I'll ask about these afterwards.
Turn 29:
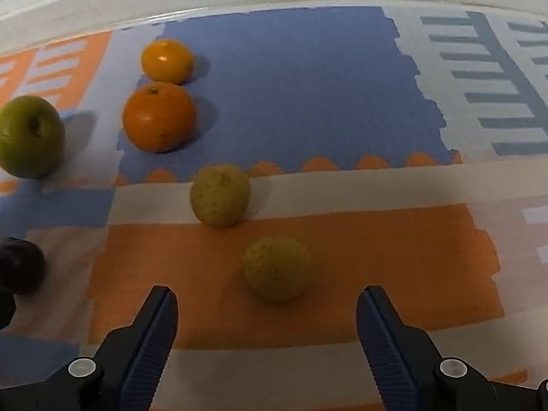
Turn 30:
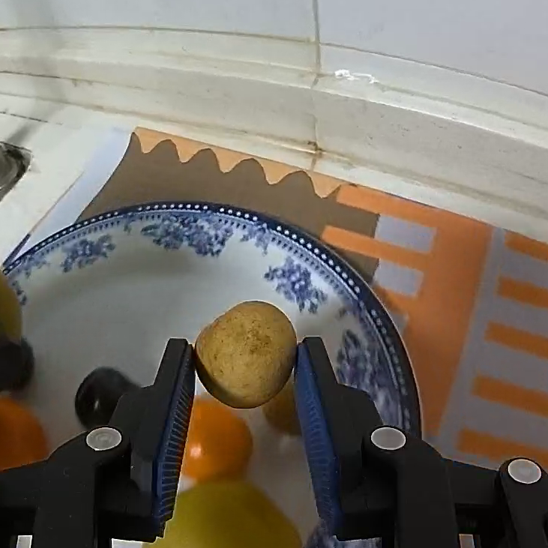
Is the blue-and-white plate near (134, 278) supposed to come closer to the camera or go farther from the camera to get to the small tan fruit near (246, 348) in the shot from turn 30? closer
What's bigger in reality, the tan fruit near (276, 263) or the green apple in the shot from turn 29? green apple
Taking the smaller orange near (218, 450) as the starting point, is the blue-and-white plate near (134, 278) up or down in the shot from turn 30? up
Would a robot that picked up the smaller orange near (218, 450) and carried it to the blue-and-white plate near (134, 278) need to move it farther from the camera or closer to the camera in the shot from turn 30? farther
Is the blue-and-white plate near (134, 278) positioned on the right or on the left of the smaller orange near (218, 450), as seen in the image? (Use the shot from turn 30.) left
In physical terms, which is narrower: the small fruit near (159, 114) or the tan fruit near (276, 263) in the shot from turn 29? tan fruit
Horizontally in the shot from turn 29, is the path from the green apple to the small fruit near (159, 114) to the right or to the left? right
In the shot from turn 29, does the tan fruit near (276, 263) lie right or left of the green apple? right
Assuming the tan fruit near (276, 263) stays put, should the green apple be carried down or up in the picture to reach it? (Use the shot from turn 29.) down
